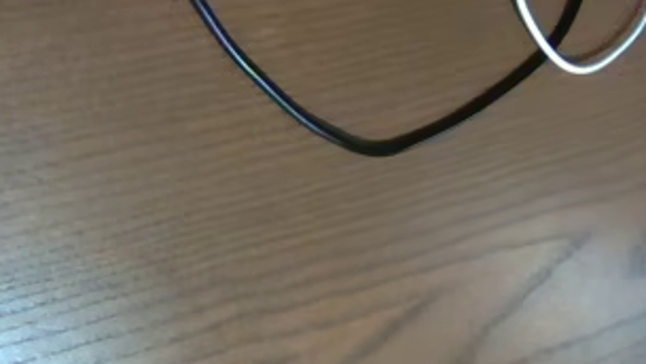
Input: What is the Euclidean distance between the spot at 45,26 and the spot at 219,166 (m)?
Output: ~0.077 m.
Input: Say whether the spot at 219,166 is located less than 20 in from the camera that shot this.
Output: Yes.
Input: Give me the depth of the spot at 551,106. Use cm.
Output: ~34.9 cm.
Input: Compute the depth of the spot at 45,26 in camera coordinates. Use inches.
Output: ~7.8 in.
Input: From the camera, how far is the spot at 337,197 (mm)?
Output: ~279 mm.
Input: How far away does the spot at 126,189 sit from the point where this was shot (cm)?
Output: ~22.2 cm.
